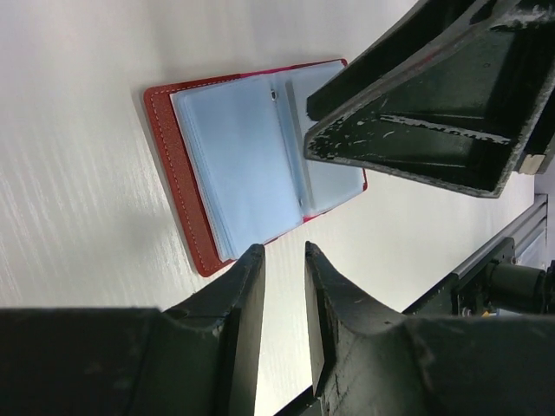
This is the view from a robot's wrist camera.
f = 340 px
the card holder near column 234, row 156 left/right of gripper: Left.
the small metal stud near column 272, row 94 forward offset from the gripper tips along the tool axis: 10 cm.
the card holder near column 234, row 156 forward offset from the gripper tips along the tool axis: 6 cm.
